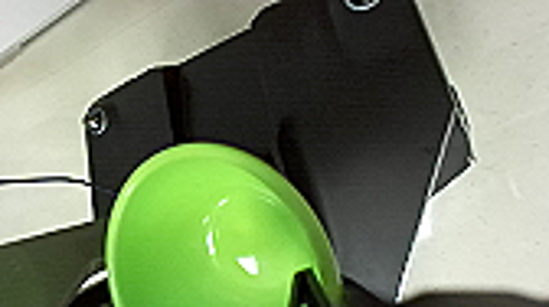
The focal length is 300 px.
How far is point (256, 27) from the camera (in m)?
0.47
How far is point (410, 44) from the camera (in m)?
0.39
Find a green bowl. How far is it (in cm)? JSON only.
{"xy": [217, 233], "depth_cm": 18.0}
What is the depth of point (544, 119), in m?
0.56
